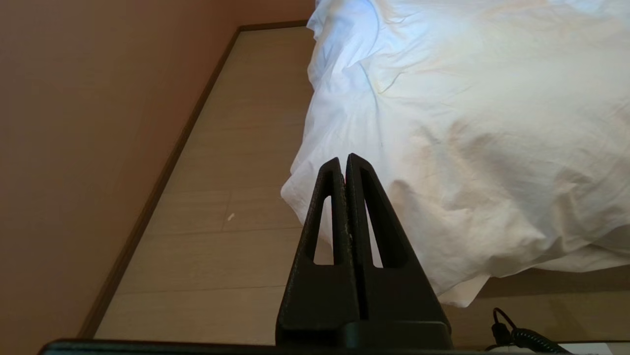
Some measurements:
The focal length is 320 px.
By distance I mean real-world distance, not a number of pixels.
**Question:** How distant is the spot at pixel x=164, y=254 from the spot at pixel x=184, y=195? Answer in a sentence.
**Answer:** The actual distance between the spot at pixel x=184, y=195 and the spot at pixel x=164, y=254 is close to 10 inches.

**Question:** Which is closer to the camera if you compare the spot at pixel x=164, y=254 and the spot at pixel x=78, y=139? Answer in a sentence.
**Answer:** Checking the spot at pixel x=164, y=254 against the spot at pixel x=78, y=139, the one with less depth is the spot at pixel x=78, y=139.

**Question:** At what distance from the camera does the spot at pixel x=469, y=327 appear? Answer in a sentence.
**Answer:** The spot at pixel x=469, y=327 appears at a camera distance of 29 inches.

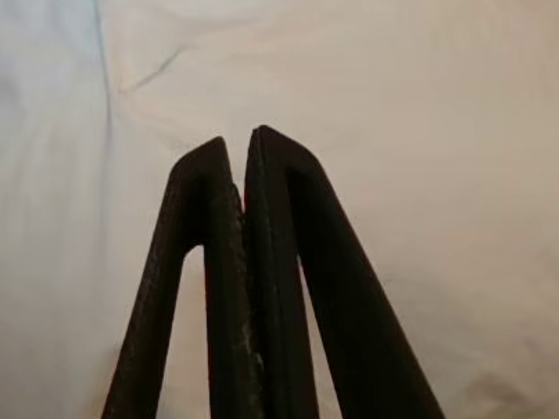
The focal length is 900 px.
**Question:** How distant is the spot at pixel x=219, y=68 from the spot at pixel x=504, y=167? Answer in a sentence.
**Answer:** The actual distance between the spot at pixel x=504, y=167 and the spot at pixel x=219, y=68 is close to 6 inches.

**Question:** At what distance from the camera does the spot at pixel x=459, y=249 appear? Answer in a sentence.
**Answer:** The spot at pixel x=459, y=249 appears at a camera distance of 19 inches.

